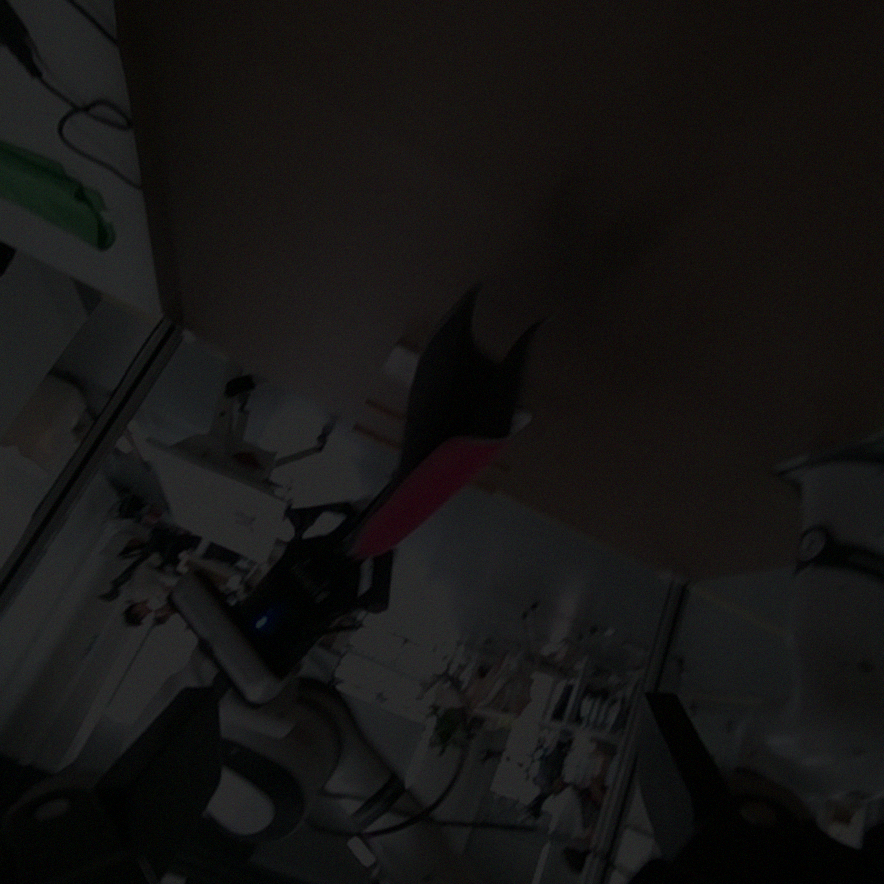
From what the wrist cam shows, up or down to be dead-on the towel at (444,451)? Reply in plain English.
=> Looks like up.
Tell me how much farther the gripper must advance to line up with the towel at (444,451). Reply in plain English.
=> Something like 379 mm.
